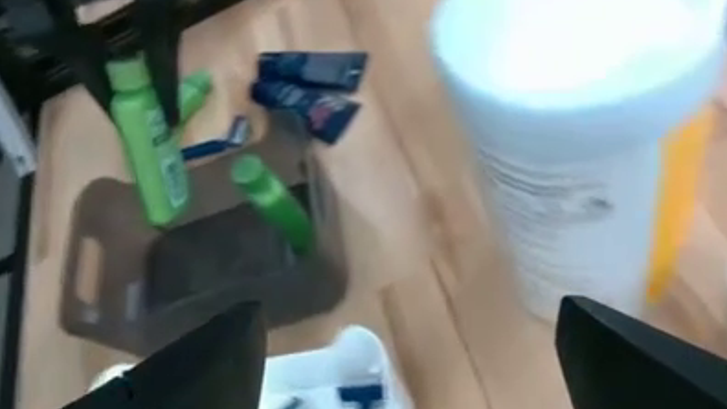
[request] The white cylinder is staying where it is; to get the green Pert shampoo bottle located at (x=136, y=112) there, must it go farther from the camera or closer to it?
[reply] Closer.
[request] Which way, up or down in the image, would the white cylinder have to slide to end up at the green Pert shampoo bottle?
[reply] Down.
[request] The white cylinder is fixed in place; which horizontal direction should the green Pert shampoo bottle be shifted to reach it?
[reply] Right.
